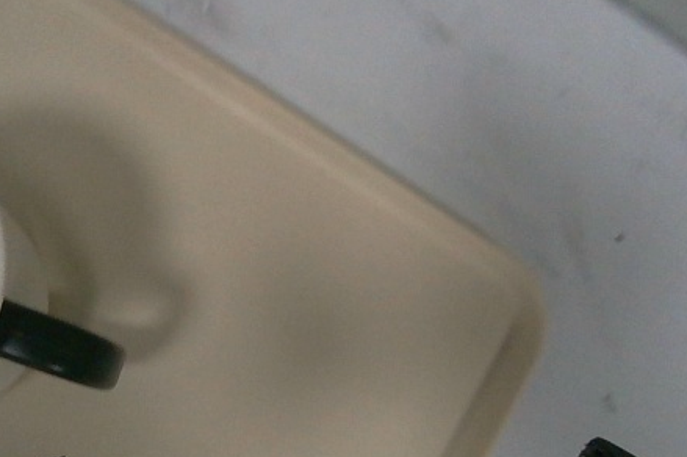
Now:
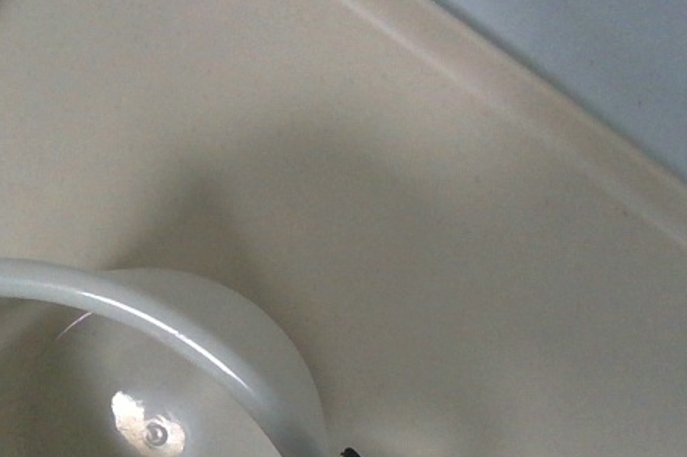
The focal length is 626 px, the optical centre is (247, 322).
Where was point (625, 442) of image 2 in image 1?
[342, 322]
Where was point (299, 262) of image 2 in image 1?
[112, 198]
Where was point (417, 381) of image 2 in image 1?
[194, 279]
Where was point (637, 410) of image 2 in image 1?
[349, 300]
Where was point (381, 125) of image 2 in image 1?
[167, 112]
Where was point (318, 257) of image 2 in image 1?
[125, 195]
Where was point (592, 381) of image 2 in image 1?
[316, 279]
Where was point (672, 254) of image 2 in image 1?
[363, 197]
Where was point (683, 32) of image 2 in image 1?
[360, 62]
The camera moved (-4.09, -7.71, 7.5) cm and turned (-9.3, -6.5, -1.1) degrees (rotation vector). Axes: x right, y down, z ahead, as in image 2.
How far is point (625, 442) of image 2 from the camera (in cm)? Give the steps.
Match in image 1: (342, 322)
Lens distortion: small
Without the rotation = (342, 322) rotated by (9.3, 6.5, 1.1) degrees = (419, 221)
Parallax in y = 221 − 442 = -221 px
Pixels from centre = 221 − 322 = -101 px
Depth = (focal length × move down − pixels from centre × move ahead) ÷ parallax = (626 × (-7.71) − (-101) × 7.5) ÷ (-221) = (-4826.46 − (-757.5)) ÷ (-221) = -4068.96 ÷ (-221) = 18.4 cm
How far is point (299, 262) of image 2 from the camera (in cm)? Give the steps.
Match in image 1: (112, 198)
Lens distortion: small
Without the rotation = (112, 198) rotated by (9.3, 6.5, 1.1) degrees = (184, 89)
Parallax in y = 89 − 262 = -173 px
Pixels from centre = 89 − 322 = -233 px
Depth = (focal length × move down − pixels from centre × move ahead) ÷ parallax = (626 × (-7.71) − (-233) × 7.5) ÷ (-173) = (-4826.46 − (-1747.5)) ÷ (-173) = -3078.96 ÷ (-173) = 17.8 cm
